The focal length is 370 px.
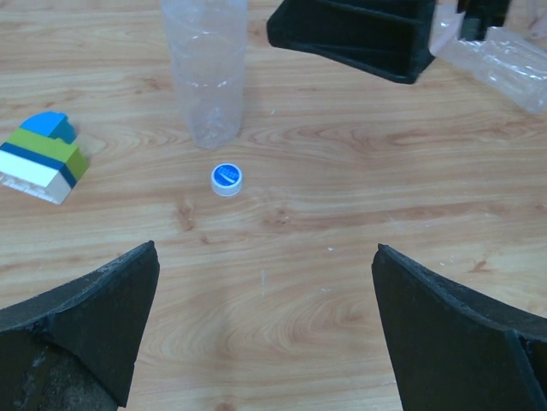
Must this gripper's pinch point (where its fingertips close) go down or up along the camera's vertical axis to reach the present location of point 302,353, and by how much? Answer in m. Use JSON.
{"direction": "down", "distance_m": 0.101}

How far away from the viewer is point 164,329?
0.298m

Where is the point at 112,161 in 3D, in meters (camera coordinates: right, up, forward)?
(-0.163, 0.045, 0.372)

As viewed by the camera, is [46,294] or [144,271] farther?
[144,271]

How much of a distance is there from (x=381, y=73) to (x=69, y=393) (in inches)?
6.00

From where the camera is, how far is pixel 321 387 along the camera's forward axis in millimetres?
287

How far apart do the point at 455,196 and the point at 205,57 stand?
0.928 feet

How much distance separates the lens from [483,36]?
145 millimetres

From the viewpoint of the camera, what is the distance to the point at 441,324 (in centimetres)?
9.1

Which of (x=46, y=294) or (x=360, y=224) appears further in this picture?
(x=360, y=224)

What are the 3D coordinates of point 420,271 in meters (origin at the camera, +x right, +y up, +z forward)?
(0.045, -0.020, 0.115)

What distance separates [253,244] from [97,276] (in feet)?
0.782

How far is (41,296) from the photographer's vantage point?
0.091 meters

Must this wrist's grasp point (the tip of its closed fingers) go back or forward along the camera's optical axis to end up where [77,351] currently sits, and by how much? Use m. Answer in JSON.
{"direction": "back", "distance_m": 0.064}

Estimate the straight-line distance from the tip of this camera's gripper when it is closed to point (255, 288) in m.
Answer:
0.181

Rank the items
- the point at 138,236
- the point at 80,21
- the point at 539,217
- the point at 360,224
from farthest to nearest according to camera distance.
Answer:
the point at 80,21 → the point at 539,217 → the point at 360,224 → the point at 138,236

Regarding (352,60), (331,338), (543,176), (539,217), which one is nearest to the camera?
(352,60)

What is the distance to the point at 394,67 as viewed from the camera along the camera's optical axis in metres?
0.151

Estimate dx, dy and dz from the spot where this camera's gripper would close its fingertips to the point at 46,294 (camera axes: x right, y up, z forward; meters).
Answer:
(-0.055, -0.004, -0.056)

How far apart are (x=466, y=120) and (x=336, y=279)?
267 millimetres

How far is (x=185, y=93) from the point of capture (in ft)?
1.055

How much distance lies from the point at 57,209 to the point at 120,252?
7.7 cm

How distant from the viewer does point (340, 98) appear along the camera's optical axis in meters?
0.443

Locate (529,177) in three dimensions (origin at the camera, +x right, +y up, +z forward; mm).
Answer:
(283, 31, 408)

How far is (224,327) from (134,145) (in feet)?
0.691

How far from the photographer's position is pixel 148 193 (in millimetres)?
358

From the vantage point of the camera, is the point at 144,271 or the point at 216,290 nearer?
the point at 144,271
